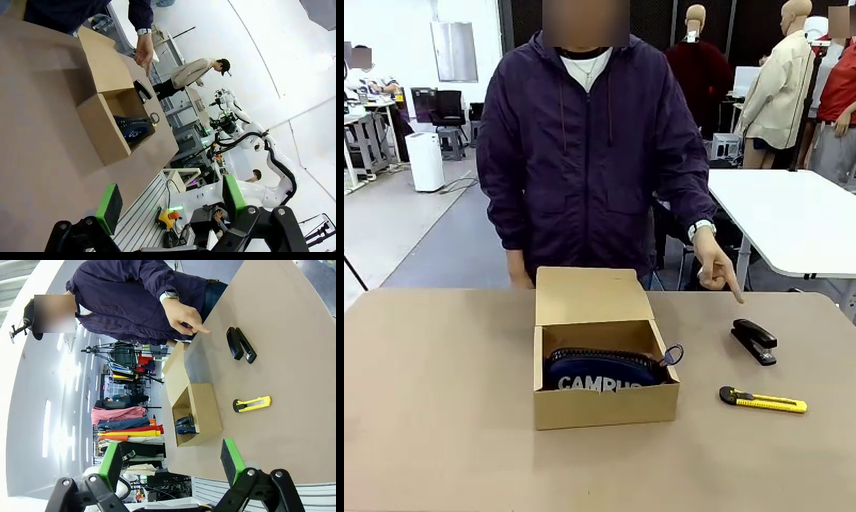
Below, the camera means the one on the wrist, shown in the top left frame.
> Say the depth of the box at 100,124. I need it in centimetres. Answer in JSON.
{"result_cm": 47.2}
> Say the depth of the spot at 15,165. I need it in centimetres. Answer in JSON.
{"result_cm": 26.0}
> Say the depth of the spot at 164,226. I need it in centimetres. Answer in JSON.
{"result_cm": 87.7}
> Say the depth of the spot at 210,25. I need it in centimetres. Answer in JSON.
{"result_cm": 390.2}
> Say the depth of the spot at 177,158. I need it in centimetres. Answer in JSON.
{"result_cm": 274.9}
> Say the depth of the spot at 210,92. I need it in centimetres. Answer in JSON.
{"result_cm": 424.6}
